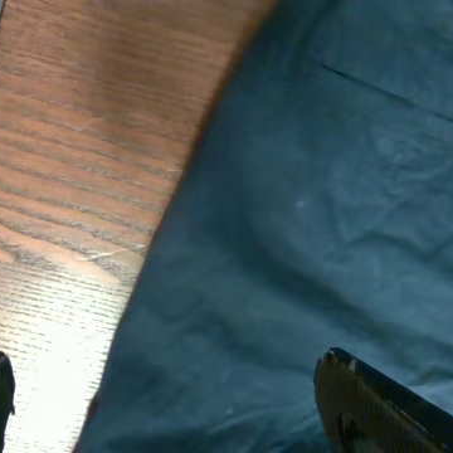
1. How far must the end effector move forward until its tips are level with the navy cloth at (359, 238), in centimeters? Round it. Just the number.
14
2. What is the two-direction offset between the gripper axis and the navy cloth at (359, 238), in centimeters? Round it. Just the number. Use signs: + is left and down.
[-11, 4]
